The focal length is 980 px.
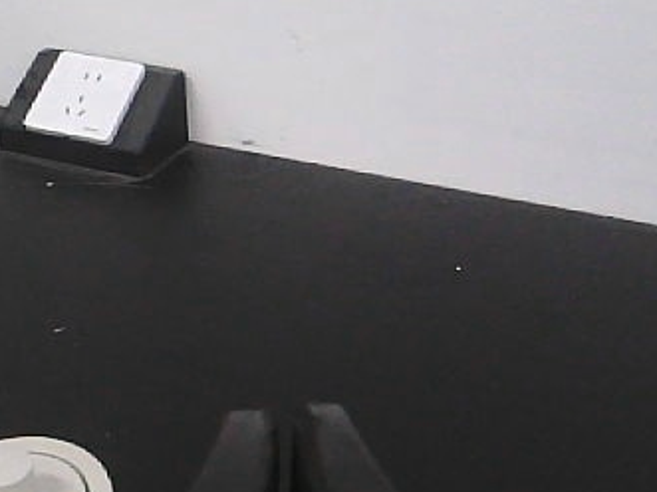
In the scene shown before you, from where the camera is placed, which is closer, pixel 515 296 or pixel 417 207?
pixel 515 296

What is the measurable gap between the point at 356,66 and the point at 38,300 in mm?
324

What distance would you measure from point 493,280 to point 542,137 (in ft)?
0.485

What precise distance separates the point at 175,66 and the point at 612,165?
14.94 inches

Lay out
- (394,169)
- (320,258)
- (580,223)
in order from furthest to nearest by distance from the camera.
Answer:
(394,169) > (580,223) > (320,258)

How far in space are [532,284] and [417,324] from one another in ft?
0.328

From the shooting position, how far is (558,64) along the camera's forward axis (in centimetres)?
75.0

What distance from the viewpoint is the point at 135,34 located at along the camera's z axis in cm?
86.3

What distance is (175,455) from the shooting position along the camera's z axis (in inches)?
20.93

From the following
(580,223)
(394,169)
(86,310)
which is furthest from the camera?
(394,169)

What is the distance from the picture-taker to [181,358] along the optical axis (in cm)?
60.8

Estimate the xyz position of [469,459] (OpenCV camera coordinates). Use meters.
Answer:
(0.077, 0.116, 0.540)

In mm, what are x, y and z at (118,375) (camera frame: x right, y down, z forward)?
(-127, 79, 590)

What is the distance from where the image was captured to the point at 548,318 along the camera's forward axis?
0.662 metres

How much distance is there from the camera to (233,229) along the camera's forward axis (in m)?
0.750

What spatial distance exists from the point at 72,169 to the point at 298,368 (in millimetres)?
335

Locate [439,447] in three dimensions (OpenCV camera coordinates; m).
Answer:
(0.062, 0.111, 0.547)

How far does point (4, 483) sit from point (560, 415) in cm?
32.8

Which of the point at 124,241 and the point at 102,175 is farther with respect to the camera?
the point at 102,175

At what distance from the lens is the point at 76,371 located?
23.25 inches

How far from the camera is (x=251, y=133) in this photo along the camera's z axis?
872mm

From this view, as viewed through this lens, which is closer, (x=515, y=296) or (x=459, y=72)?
(x=515, y=296)

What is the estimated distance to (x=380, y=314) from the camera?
2.155ft
